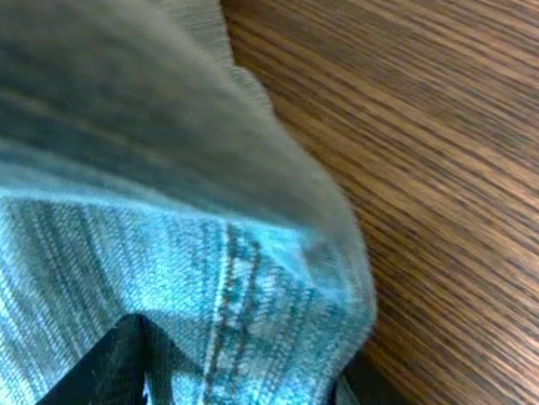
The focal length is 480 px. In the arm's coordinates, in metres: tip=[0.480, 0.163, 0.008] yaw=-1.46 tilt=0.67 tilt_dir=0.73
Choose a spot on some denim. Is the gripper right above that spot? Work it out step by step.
Denim: at (42, 178)
Going straight down, the gripper lands at: (232, 338)
Gap right in the image ≈ -0.038 m
Gap up in the image ≈ 0.031 m
Image right, in the arm's axes = (cos(yaw), sin(yaw)) = (cos(-1.46), sin(-1.46)) = (0.111, -0.994)
Image up, in the arm's axes = (-sin(yaw), cos(yaw)) = (0.994, 0.111)
Move = gap right × image right + gap up × image up = -0.038 × (0.111, -0.994) + 0.031 × (0.994, 0.111) = (0.027, 0.041) m
Goal = tip + move = (0.480, 0.163) + (0.027, 0.041) = (0.507, 0.204) m
Length of the move = √(0.027² + 0.041²) = 0.049 m
Lined up (within 0.02 m)? 0.049 ≥ 0.02, so no
